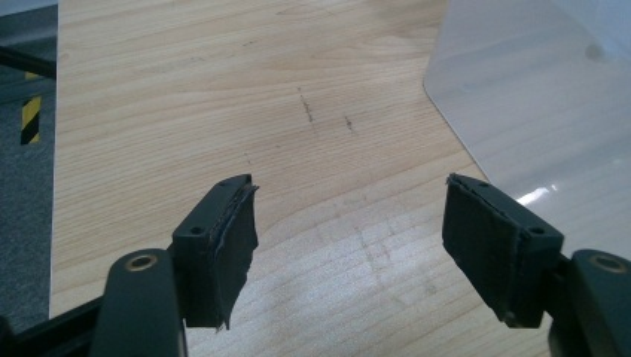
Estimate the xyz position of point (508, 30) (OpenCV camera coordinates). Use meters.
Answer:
(0.081, -0.063, 0.136)

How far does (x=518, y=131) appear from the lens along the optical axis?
15.0cm

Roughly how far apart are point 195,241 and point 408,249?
0.117 meters

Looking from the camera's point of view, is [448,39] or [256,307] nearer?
[256,307]

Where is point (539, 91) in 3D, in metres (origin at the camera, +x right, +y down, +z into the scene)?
(0.092, -0.036, 0.132)

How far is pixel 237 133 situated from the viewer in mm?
195

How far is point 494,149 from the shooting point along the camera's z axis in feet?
0.551

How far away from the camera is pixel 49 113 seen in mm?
971

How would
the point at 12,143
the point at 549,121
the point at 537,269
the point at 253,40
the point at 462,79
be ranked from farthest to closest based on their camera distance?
the point at 12,143, the point at 253,40, the point at 462,79, the point at 549,121, the point at 537,269

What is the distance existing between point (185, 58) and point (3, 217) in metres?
0.932

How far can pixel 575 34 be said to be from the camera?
109mm

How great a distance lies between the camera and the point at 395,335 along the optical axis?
0.459 ft

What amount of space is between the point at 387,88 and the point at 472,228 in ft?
0.468

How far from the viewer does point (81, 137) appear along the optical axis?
0.637 ft

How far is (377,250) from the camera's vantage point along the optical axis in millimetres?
158

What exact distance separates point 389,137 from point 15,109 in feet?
4.143

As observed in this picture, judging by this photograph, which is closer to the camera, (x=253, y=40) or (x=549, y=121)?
(x=549, y=121)
